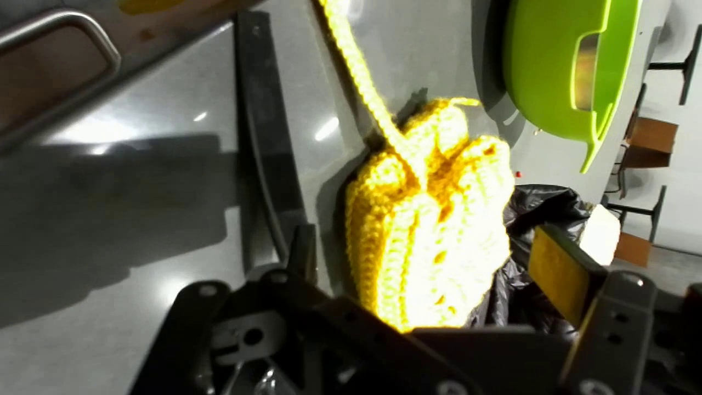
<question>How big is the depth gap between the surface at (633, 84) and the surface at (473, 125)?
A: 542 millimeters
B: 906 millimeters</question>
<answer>B</answer>
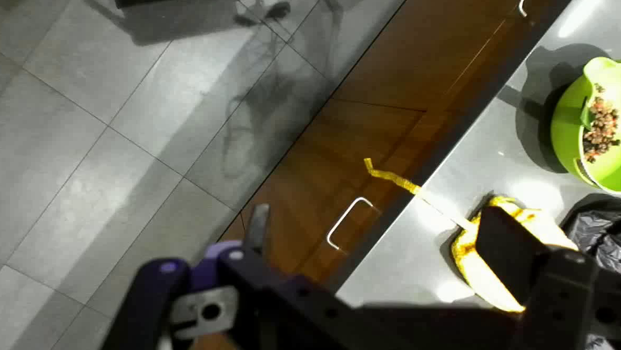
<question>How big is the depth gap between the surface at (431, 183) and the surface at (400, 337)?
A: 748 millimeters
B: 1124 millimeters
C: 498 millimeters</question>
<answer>C</answer>
